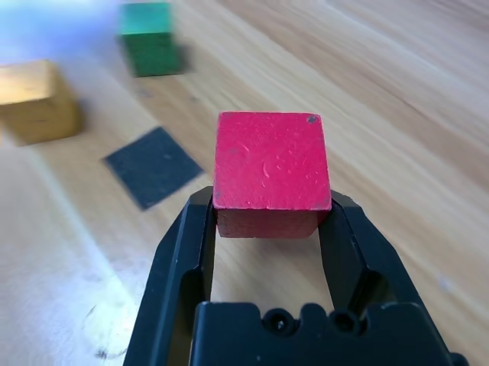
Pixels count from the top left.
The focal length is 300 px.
- After a horizontal flip of the picture, which one should I tell a viewer is the leftmost, the red block at x=272, y=192 or the yellow block at x=40, y=110?
= the red block
- If a hook dragged the yellow block at x=40, y=110 horizontally until it reached the nearer side edge of the picture, would it move left or right?
= left
- If the yellow block at x=40, y=110 and the red block at x=272, y=192 were slid sideways until both sat on one line of sight from the camera, which would be hidden behind the other, the red block at x=272, y=192 or the yellow block at x=40, y=110?
= the yellow block
- Reading the photo right to left like a line of Arabic text, do you come to the green cube at x=145, y=27 before or after the photo's centre?
= after
- Counting pixel columns from the left edge, does the red block at x=272, y=192 sit in a higher-numbered column than the green cube at x=145, y=27?
= yes
